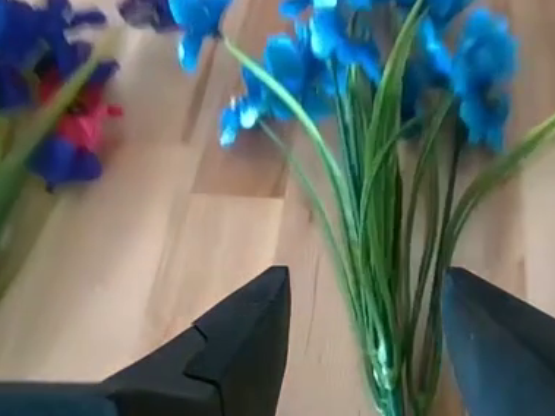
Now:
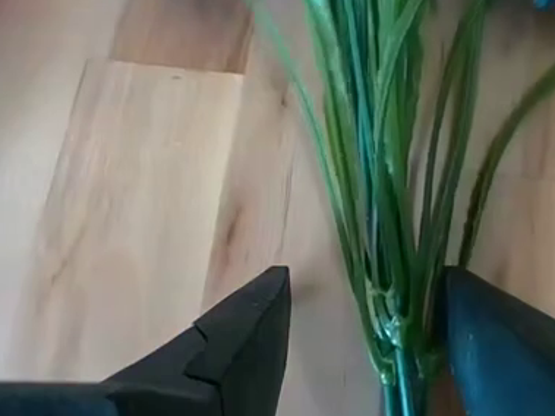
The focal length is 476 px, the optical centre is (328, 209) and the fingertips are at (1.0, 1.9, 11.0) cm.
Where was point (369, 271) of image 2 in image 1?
[369, 327]
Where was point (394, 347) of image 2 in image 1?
[392, 389]
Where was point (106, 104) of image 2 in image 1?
[190, 222]
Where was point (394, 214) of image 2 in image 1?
[384, 273]
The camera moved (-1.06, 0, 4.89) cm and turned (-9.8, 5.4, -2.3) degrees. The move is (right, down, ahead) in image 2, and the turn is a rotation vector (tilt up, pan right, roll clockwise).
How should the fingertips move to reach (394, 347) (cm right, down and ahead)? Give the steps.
Same point in image 1: (392, 389)
Lens distortion: small
Corrected for the turn = (392, 389) rotated by (9.8, -5.4, 2.3) degrees = (339, 301)
Shift in x = 339 - 394 = -55 px
Pixels from centre = 339 - 328 = 11 px
Depth = (focal length × move right - pixels from centre × move ahead) / shift = (476 × (-1.06) - 11 × 4.89) / (-55) = (-504.56 - 53.79) / (-55) = -558.35 / (-55) = 10.2 cm
Right of the camera = (x - centre x) × depth / focal length = (394 - 328) × 10.2 / 476 = 1.4 cm
Down from the camera = (y - centre y) × depth / focal length = (347 - 209) × 10.2 / 476 = 3.0 cm
Offset = (right, down, depth) - fingertips = (1.4, 3.0, 10.2) - (1.0, 1.9, 11.0) = (0.4, 1.1, -0.8) cm
Between the fingers? yes
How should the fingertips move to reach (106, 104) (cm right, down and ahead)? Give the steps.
Same point in image 1: (190, 222)
Lens distortion: small
Corrected for the turn = (190, 222) rotated by (9.8, -5.4, 2.3) degrees = (139, 132)
Shift in x = 139 - 106 = 33 px
Pixels from centre = 139 - 328 = -189 px
Depth = (focal length × move right - pixels from centre × move ahead) / shift = (476 × (-1.06) - (-189) × 4.89) / 33 = (-504.56 - (-924.21)) / 33 = 419.65 / 33 = 12.7 cm
Right of the camera = (x - centre x) × depth / focal length = (106 - 328) × 12.7 / 476 = -5.9 cm
Down from the camera = (y - centre y) × depth / focal length = (104 - 209) × 12.7 / 476 = -2.8 cm
Offset = (right, down, depth) - fingertips = (-5.9, -2.8, 12.7) - (1.0, 1.9, 11.0) = (-6.9, -4.7, 1.7) cm
Between the fingers? no
